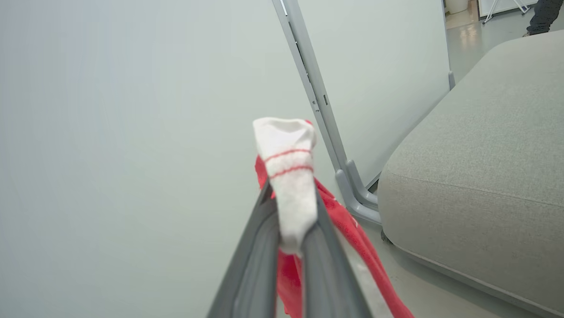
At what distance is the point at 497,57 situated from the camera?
0.844m

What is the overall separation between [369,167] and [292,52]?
0.549 metres

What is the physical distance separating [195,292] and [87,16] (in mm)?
641

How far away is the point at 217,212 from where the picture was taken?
596 millimetres

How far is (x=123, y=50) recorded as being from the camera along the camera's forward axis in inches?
17.28

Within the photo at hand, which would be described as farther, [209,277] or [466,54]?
[466,54]

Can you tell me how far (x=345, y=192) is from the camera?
0.855 m

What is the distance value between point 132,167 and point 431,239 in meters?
0.663

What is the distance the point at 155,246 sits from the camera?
52.0cm

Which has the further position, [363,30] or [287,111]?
[363,30]

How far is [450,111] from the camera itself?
0.633 m

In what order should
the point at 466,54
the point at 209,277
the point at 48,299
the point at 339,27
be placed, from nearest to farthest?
1. the point at 48,299
2. the point at 209,277
3. the point at 339,27
4. the point at 466,54

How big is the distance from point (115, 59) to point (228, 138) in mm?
280

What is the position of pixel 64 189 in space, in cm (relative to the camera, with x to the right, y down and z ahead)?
(-40.3, 5.6, 41.6)

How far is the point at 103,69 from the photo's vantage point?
0.425 metres

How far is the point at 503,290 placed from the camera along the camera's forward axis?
1.424ft

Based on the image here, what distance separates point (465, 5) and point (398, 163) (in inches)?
204.26

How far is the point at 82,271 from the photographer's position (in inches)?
17.52

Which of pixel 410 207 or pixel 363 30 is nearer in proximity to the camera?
pixel 410 207

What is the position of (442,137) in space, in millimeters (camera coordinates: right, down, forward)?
(383, -51, 547)

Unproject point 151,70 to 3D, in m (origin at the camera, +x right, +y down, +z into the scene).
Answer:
(-0.271, -0.184, 0.473)

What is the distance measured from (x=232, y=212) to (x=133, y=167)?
0.847ft

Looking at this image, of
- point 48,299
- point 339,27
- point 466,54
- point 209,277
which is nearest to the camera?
point 48,299
